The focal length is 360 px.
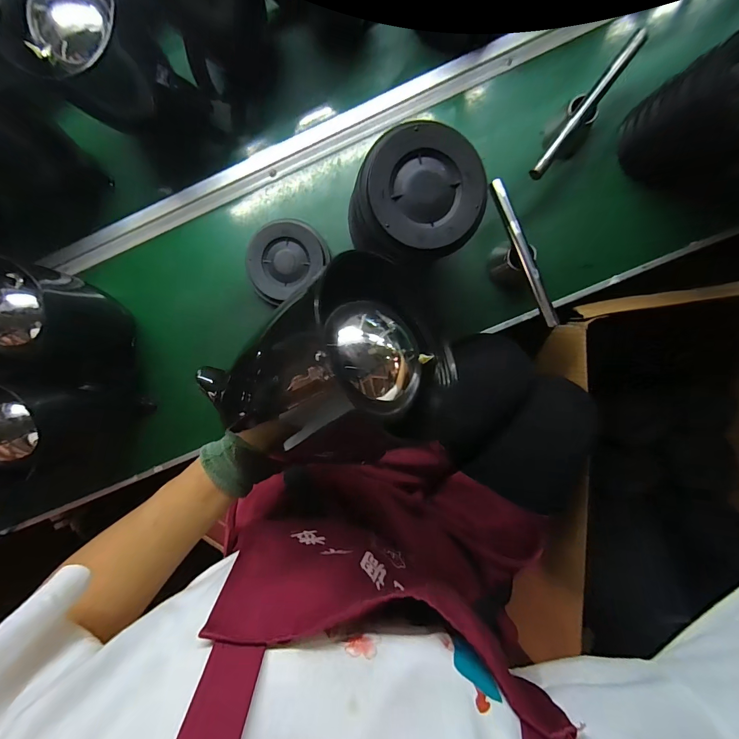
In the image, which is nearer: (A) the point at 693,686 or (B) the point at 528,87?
(A) the point at 693,686

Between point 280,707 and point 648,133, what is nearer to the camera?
point 280,707

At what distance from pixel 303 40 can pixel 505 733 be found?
738 millimetres

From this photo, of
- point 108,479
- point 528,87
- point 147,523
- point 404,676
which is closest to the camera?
point 404,676

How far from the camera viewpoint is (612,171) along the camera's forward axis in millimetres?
492

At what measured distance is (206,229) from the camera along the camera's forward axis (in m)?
0.542

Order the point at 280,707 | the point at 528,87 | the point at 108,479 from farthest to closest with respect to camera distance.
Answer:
the point at 108,479 > the point at 528,87 > the point at 280,707

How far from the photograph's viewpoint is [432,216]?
339 mm

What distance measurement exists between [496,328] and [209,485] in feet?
1.389

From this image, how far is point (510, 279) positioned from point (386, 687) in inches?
19.32

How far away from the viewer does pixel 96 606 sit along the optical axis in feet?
0.972

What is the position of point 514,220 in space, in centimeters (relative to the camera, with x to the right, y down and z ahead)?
(18.6, -19.1, 45.7)

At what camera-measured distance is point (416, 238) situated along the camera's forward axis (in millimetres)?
337

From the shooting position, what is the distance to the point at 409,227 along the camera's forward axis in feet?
1.102

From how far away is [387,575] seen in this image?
30.7 centimetres

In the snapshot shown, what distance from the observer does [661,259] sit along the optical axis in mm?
511

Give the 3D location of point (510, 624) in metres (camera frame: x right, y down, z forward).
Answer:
(0.196, 0.352, 0.494)

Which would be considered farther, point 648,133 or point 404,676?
point 648,133

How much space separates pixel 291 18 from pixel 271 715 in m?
0.707

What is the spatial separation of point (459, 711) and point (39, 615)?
0.264 metres

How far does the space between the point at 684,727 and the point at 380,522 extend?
11.61 inches

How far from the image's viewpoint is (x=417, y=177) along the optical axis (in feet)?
1.096

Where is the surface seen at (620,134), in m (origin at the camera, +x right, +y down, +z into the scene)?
(0.352, -0.328, 0.495)
